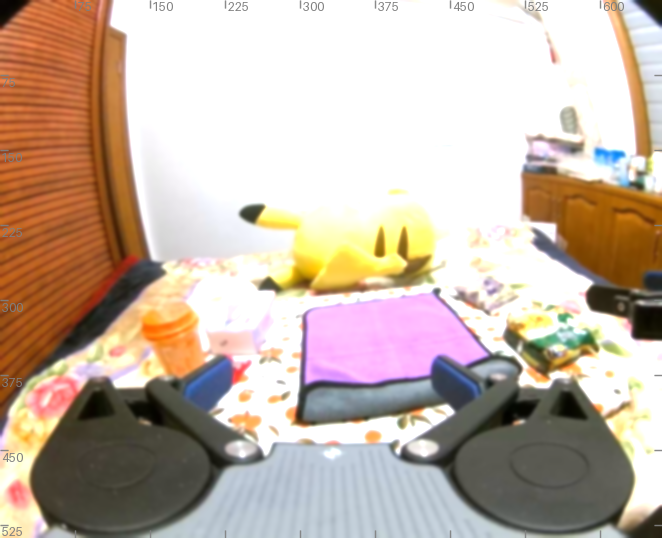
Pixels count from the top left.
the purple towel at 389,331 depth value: 54 centimetres
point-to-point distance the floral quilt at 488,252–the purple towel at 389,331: 62 centimetres
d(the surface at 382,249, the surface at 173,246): 163 centimetres
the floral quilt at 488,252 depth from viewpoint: 94 centimetres
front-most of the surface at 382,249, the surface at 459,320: the surface at 459,320
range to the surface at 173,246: 186 centimetres
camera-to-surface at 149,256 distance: 181 centimetres
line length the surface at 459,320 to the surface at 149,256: 197 centimetres
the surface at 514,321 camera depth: 44 centimetres
